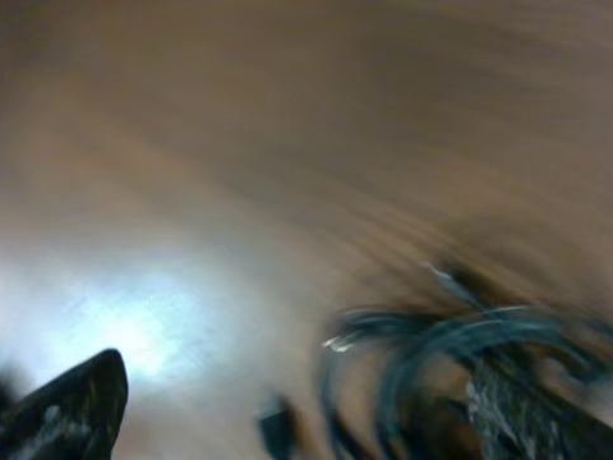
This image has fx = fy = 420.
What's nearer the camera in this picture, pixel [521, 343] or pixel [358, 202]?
Pixel [521, 343]
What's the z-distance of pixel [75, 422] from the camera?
7.7 centimeters
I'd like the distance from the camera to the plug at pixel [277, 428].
28.0 centimeters
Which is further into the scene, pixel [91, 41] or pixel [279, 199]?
Pixel [91, 41]
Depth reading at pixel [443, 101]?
26.4 centimeters
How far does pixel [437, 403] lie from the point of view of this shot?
23.7 centimeters
